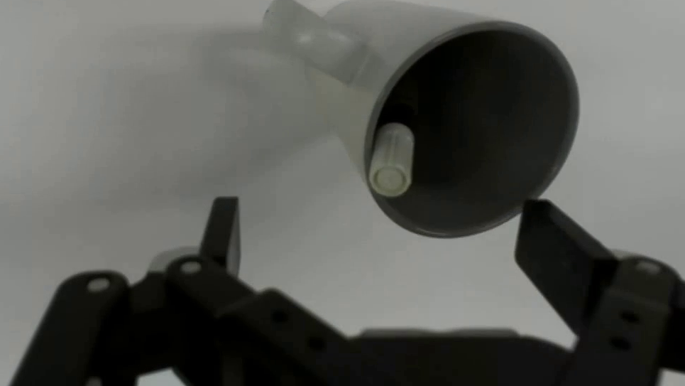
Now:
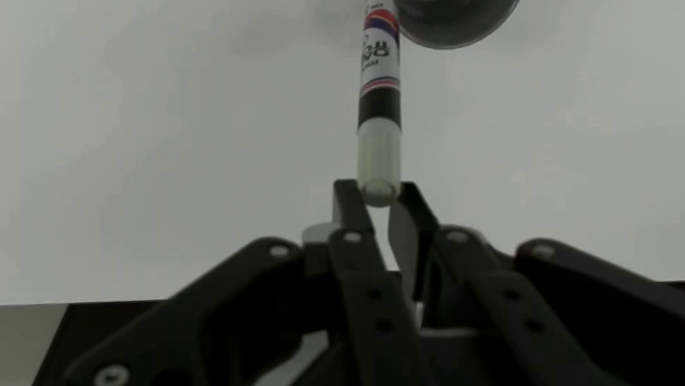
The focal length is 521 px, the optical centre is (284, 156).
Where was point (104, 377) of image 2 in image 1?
on the gripper
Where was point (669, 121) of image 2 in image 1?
[673, 234]
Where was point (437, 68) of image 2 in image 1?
hidden
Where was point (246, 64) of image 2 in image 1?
[152, 222]
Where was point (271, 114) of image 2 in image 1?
hidden
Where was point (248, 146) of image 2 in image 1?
hidden
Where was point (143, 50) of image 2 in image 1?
out of view
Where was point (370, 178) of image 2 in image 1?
moved
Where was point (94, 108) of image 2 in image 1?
out of view
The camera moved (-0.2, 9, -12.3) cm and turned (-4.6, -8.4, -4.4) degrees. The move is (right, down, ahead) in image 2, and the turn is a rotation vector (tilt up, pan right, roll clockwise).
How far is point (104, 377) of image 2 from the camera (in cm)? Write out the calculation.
Match in image 1: it moves with the camera, so can't triangulate
Depth by eye ≈ 8.3 cm
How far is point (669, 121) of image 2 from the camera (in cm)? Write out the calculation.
Match in image 1: (673, 234)
Lens distortion: small
Without the rotation = (673, 234) rotated by (4.6, 8.4, 4.4) degrees = (795, 235)
Shift in x = 795 − 669 = 126 px
Pixels from centre = 795 − 284 = 511 px
Depth = (focal length × move right − pixels from centre × move ahead) / shift = (521 × (-0.2) − 511 × (-12.3)) / 126 = (-104.2 − (-6285.3)) / 126 = 6181.1 / 126 = 49.1 cm
